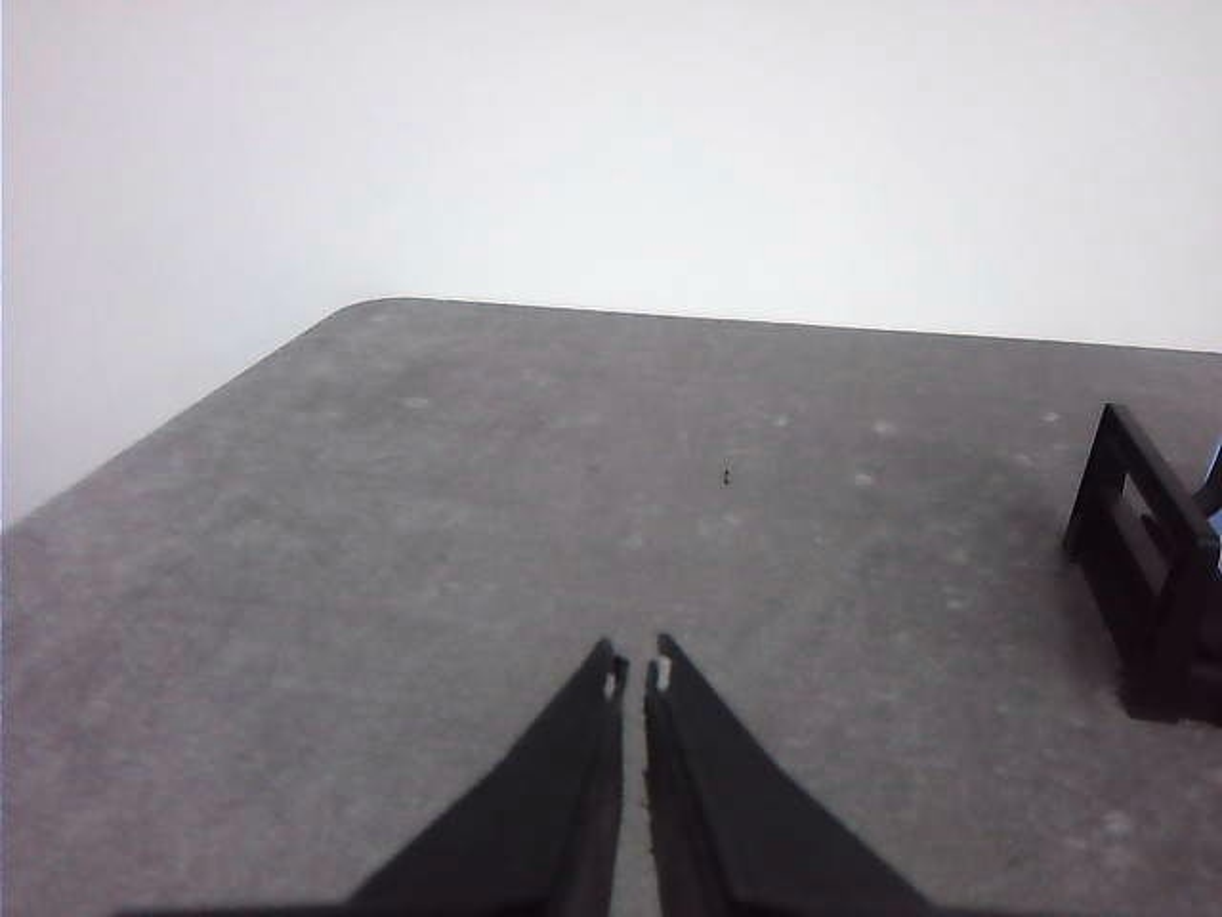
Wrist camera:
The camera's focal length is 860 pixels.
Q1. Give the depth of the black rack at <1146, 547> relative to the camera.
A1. 0.354m

